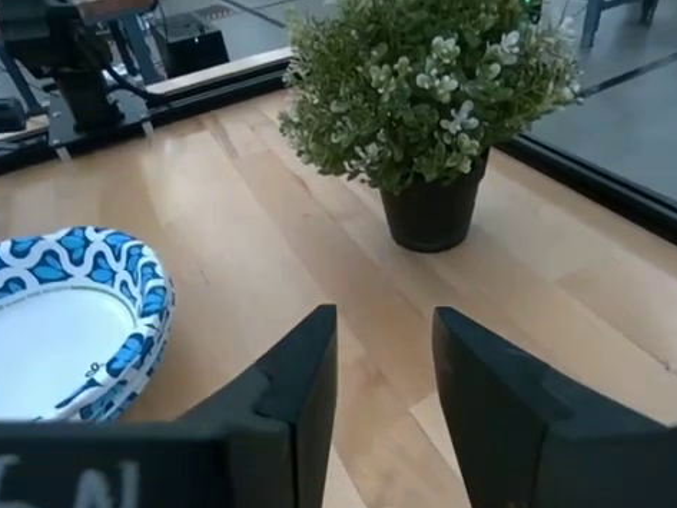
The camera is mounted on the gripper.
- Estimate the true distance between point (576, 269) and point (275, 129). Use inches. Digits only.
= 15.4
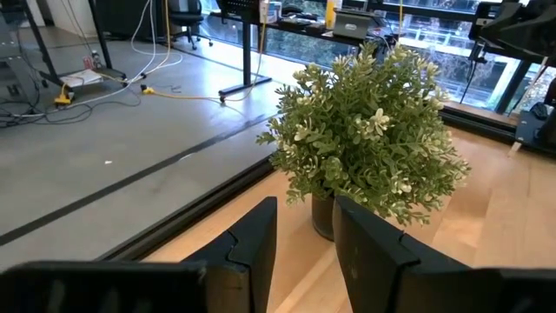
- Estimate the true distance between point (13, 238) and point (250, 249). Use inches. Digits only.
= 70.0
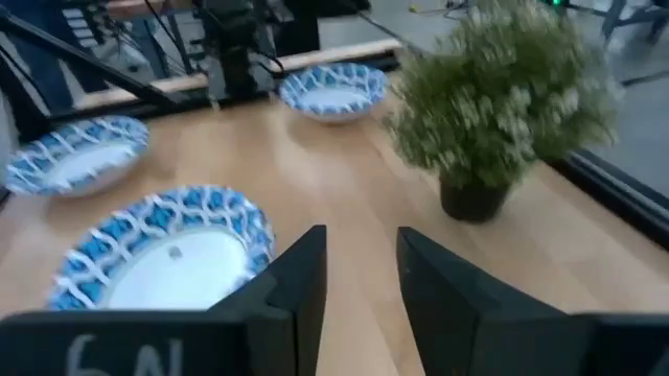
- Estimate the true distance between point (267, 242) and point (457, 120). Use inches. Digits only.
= 7.4
